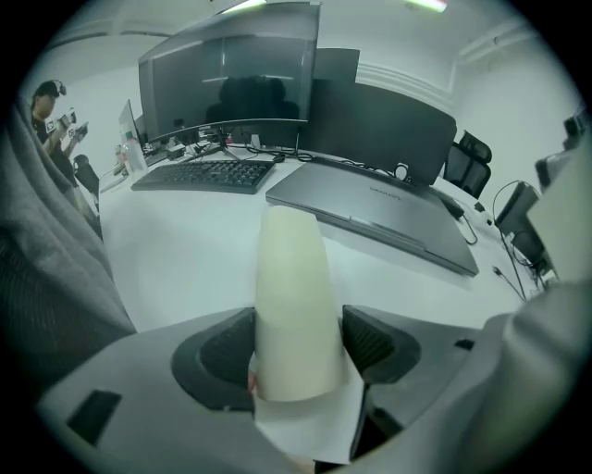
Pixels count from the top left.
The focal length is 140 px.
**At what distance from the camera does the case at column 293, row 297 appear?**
9.9 cm

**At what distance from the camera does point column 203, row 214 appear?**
19.2 cm

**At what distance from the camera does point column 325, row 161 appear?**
33.0 cm

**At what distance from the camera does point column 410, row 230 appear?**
16.5 cm

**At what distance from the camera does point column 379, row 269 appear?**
14.2 cm

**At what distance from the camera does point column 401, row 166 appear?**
31.7 cm

